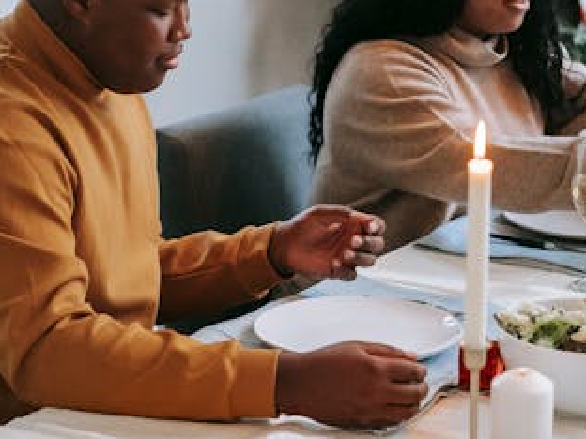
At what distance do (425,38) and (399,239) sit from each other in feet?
1.18

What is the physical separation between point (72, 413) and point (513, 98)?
4.56 ft

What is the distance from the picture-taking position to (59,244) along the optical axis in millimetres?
1747

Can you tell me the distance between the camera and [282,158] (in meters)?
2.78

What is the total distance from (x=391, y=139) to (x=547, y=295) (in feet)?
1.68

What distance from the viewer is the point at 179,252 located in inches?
85.4

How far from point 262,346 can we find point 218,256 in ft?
0.91

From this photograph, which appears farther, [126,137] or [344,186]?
[344,186]

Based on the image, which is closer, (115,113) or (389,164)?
(115,113)

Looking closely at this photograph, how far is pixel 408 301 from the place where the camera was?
79.2 inches

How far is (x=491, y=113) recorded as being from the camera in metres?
2.79

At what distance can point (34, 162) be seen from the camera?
5.81 ft

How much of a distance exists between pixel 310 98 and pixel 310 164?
12 centimetres

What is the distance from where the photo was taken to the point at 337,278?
209 cm

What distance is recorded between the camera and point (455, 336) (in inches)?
74.3

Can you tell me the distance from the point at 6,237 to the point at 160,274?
1.52 feet

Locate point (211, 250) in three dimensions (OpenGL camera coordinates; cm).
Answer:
(-10, -4, -217)

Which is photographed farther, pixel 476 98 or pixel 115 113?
pixel 476 98

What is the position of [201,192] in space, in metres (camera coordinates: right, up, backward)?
(-0.14, 0.04, -2.58)

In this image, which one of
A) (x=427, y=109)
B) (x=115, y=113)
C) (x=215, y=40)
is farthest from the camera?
(x=215, y=40)

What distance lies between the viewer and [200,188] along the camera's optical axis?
2.58 metres

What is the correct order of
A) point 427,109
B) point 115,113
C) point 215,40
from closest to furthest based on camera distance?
point 115,113 < point 427,109 < point 215,40

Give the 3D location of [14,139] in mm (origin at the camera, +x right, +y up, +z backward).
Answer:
(-290, 84, -1765)
